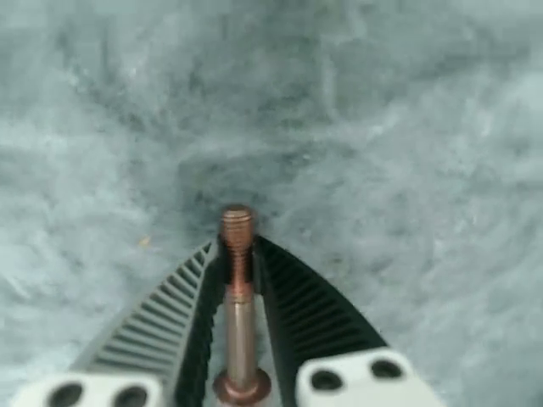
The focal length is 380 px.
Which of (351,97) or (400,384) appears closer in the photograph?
(400,384)

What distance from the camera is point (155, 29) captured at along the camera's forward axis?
11.1 centimetres

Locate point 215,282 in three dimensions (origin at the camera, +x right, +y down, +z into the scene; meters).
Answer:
(-0.016, 0.022, 0.112)

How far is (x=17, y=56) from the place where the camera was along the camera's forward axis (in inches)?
4.42

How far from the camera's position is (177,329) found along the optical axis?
0.292 ft

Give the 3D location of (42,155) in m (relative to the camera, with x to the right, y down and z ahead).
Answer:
(-0.072, -0.016, 0.121)

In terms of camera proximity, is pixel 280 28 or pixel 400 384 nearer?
pixel 400 384

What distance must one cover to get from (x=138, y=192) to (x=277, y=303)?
0.196 ft

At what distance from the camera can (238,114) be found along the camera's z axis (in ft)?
0.388

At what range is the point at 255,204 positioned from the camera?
12.7cm

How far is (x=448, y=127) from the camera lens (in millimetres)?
120

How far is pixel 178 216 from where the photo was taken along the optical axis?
0.420 feet

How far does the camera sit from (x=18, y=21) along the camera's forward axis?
0.359 feet

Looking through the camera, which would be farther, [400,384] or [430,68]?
[430,68]

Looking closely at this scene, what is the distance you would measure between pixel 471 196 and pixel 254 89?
0.260ft

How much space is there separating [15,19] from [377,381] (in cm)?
13.3

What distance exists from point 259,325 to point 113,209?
6.6 cm
